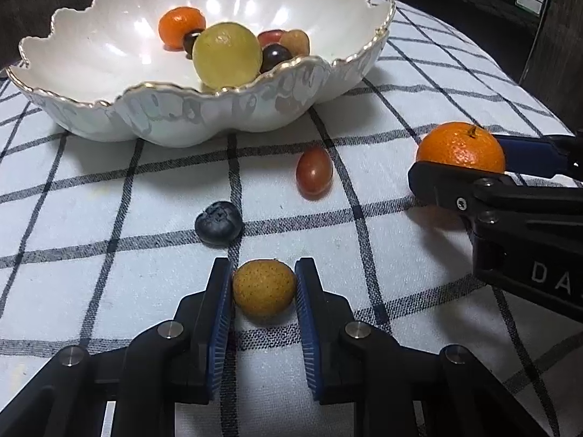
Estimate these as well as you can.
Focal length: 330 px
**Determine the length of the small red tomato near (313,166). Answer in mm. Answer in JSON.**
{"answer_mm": 27}

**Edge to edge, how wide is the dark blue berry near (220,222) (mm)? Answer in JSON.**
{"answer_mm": 22}

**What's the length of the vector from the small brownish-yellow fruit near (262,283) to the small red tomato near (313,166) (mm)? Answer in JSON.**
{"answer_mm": 75}

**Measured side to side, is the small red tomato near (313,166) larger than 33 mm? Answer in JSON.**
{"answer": false}

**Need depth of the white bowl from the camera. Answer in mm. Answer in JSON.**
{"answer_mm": 254}

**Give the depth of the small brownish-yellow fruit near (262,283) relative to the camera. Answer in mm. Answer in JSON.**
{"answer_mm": 108}

